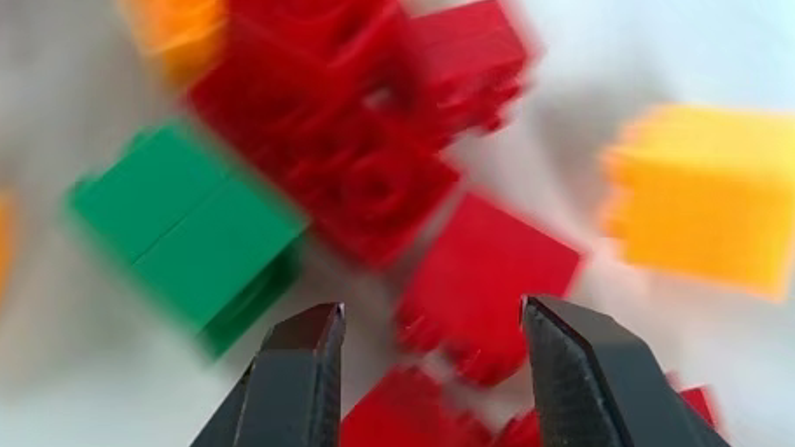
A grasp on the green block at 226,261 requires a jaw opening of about 31 mm.
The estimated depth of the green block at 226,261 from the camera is 135 mm.
